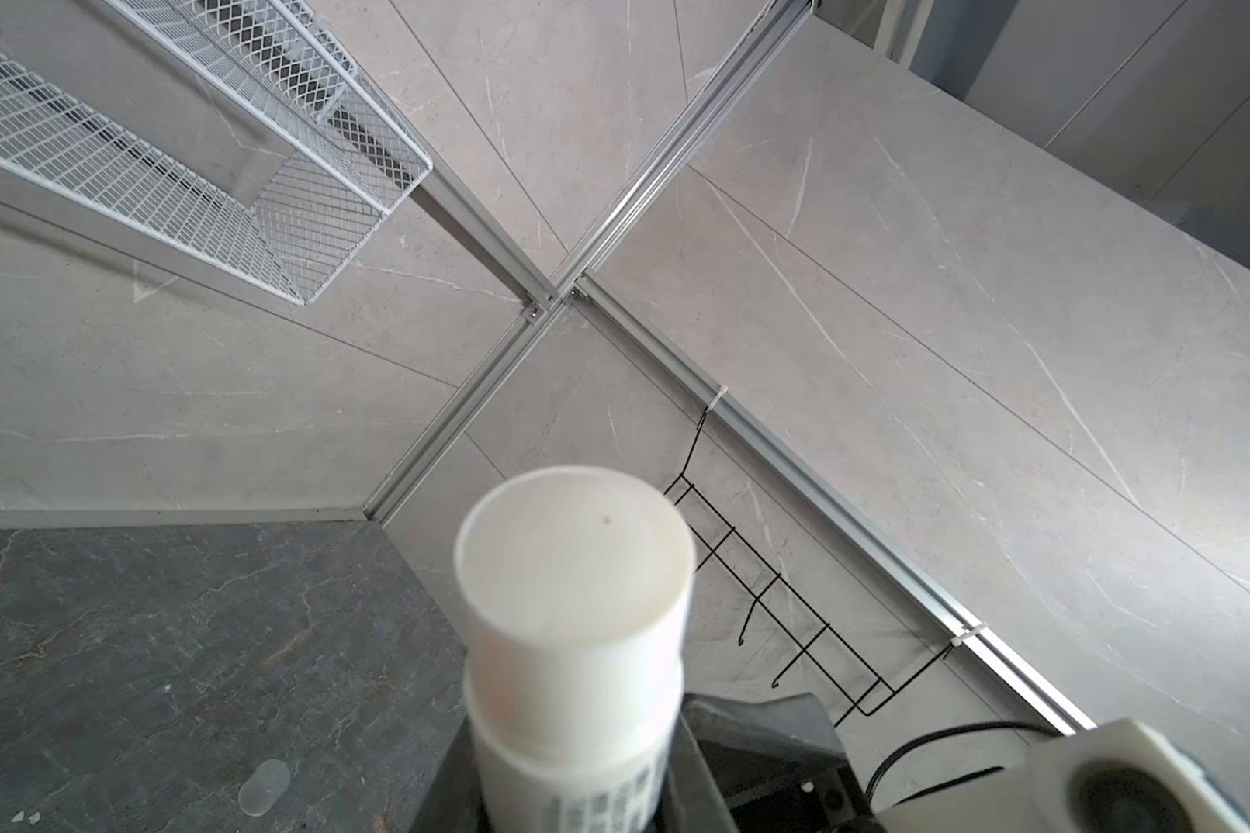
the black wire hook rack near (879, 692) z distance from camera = 61 cm
